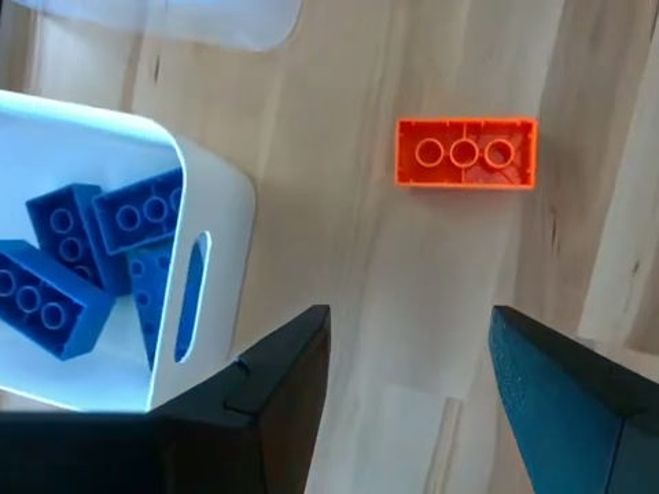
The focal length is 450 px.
Would a hand coming straight in from the right edge of the frame pass the blue block at pixel 24,287's horizontal position before reaching the orange block at pixel 457,153's?
No
Were the blue brick at pixel 136,210 swapped with the blue block at pixel 24,287, would the blue brick at pixel 136,210 move toward the left side of the frame?
Yes
For the quickest grab of the blue brick at pixel 136,210, should the gripper parked at the right or left edge of the picture be used?
Left
Pulling the orange block at pixel 457,153 toward the side edge of the photo it's farthest from: left or right?
Left
Was the camera aimed too far right to have the white bin at pixel 21,144 centred?
Yes
In normalised coordinates running from -1 at the left edge to +1 at the right edge, is the white bin at pixel 21,144's horizontal coordinate positive or negative?
Negative
